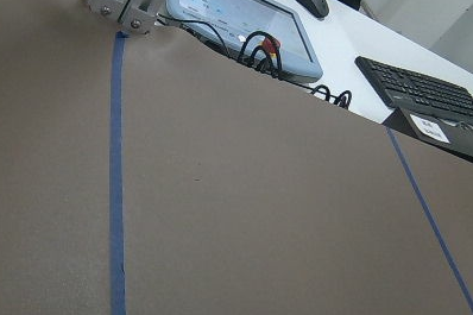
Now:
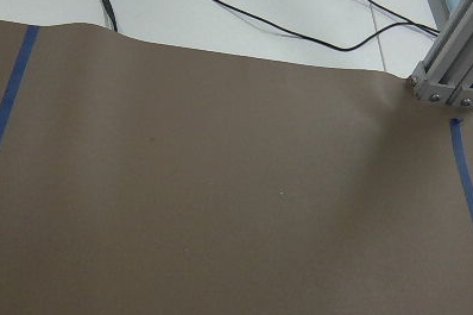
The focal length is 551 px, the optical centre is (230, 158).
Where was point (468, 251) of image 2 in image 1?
[96, 128]
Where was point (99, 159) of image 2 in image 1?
out of view
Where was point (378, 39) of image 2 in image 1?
hidden
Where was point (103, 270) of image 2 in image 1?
out of view
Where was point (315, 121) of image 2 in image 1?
out of view
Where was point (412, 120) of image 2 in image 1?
[78, 24]
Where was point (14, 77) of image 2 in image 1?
out of view
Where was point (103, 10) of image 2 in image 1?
out of view
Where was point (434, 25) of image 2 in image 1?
hidden
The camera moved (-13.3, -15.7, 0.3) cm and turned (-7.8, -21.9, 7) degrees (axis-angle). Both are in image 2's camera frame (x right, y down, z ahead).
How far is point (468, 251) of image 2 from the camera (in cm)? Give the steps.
Match in image 1: (96, 128)
Lens distortion: small
With the camera's turn undone = (96, 128) rotated by (7.8, 21.9, -7) degrees = (302, 56)
Shift in y = 56 - 251 = -195 px
Pixels from centre = 56 - 158 = -102 px
Depth = (focal length * move down - pixels from centre * move ahead) / shift = (551 * (-15.7) - (-102) * 0.3) / (-195) = (-8650.7 - (-30.6)) / (-195) = -8620.1 / (-195) = 44.2 cm
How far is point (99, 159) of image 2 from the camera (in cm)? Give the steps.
Match in image 1: out of view, so can't triangulate
Depth by eye: about 43.1 cm
